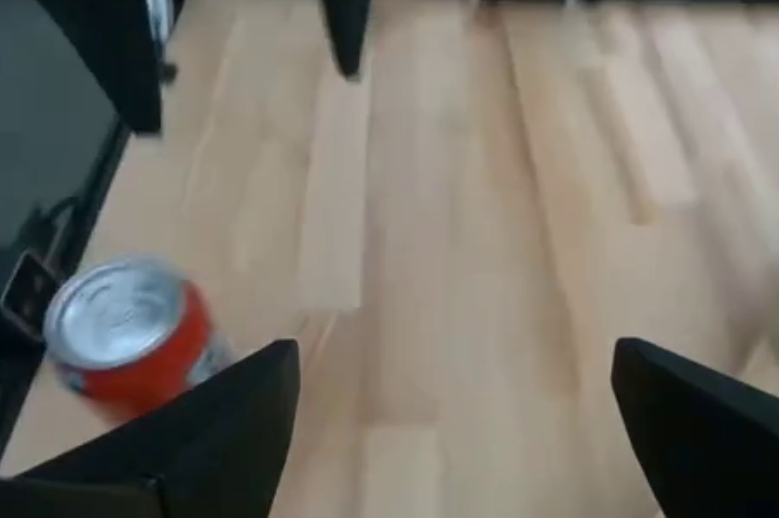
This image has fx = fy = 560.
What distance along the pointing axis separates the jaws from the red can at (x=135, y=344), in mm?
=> Still 100 mm.
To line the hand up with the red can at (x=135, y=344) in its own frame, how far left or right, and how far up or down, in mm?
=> Shift 119 mm left and 52 mm down.
